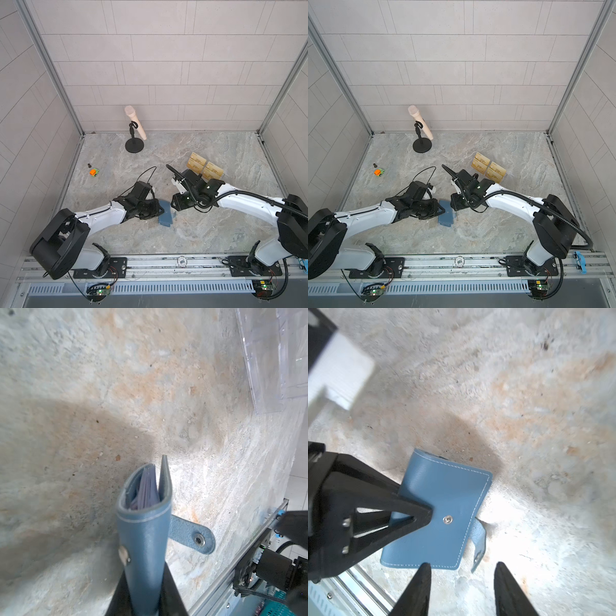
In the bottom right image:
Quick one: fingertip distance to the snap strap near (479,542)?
~8.2 centimetres
